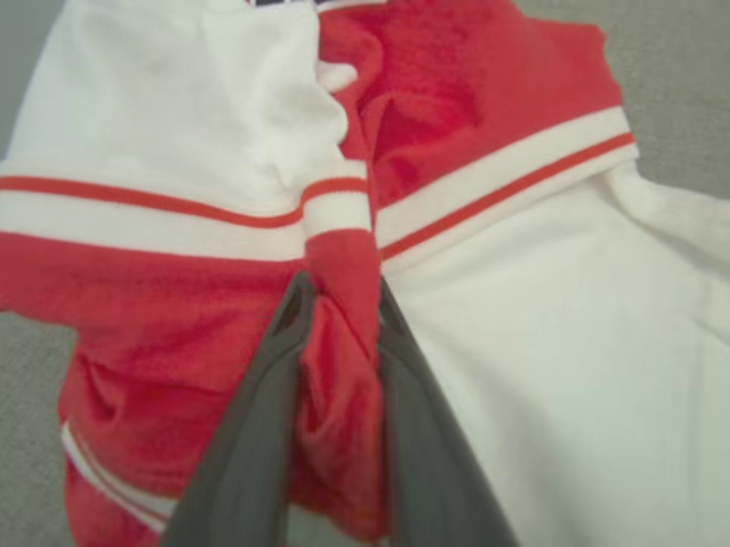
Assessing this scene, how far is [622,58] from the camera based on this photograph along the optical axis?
0.514ft

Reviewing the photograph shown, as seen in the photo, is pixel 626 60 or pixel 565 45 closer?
pixel 565 45

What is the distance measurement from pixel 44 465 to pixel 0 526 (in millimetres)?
19

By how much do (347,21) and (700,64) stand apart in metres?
0.14

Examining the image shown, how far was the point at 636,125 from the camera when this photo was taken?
0.445ft

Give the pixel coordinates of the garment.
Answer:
(182, 98)

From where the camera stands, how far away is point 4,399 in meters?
0.10

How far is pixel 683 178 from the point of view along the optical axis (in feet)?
0.41

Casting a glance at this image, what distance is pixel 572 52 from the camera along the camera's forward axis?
0.419ft

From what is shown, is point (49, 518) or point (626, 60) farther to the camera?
point (626, 60)

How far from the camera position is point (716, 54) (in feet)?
0.51

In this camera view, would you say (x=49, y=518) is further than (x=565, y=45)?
No

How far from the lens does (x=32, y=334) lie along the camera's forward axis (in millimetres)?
115

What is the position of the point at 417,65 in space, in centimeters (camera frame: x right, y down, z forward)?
(1.6, -6.4, 11.3)

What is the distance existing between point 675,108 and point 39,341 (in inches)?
9.43

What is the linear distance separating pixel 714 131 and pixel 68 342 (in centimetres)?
23.0

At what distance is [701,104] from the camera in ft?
0.46

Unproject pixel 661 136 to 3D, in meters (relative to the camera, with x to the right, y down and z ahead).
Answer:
(0.102, -0.047, 0.133)
